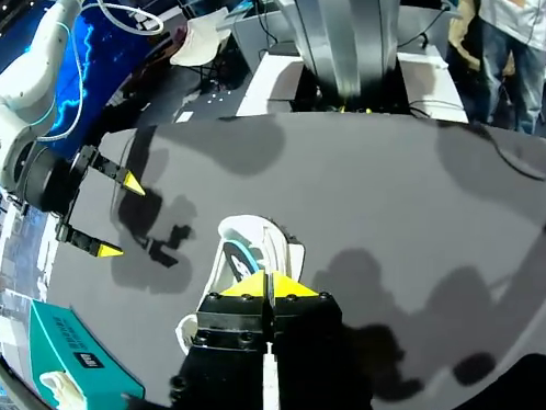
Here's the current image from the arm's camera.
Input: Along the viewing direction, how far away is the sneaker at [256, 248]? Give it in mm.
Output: It's 242 mm away.
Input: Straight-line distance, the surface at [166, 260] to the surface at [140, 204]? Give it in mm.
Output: Best guess: 168 mm.
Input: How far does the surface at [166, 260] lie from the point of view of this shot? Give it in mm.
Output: Roughly 392 mm from the viewpoint.
